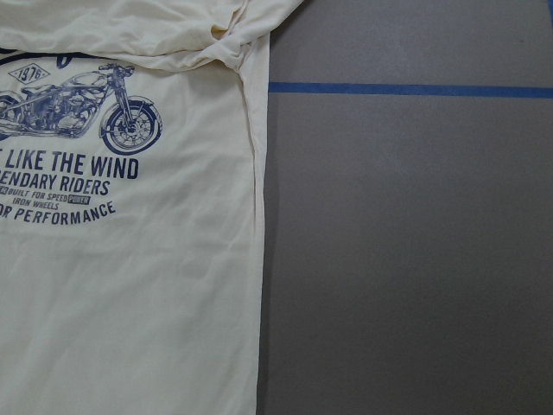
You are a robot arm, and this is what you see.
### Please report the distance between the lens and pixel (195, 314).
a) 14.9 cm
b) 21.0 cm
c) 29.5 cm
c

### Distance of pixel (329, 255) from the lens?
a) 44.0 cm
b) 30.6 cm
b

### Could you estimate how far pixel (478, 357) is from the camera?
a) 16.4 cm
b) 9.5 cm
c) 28.0 cm
d) 48.1 cm
c

### Estimate how far pixel (434, 292) lies from pixel (329, 255) in the physical scene.
a) 17.4 cm
b) 8.1 cm
c) 80.4 cm
d) 37.4 cm
b

### What's the distance from my viewpoint to pixel (434, 292)?
a) 59.6 cm
b) 29.5 cm
b

### How far are pixel (61, 327) and pixel (478, 357) from each other?
a) 10.4 cm
b) 21.2 cm
c) 14.9 cm
d) 30.2 cm
d

### Give me the depth of pixel (2, 204).
a) 32.3 cm
b) 63.8 cm
a

### Can you measure pixel (195, 314) to pixel (2, 204)?
a) 8.6 cm
b) 12.6 cm
c) 18.4 cm
c

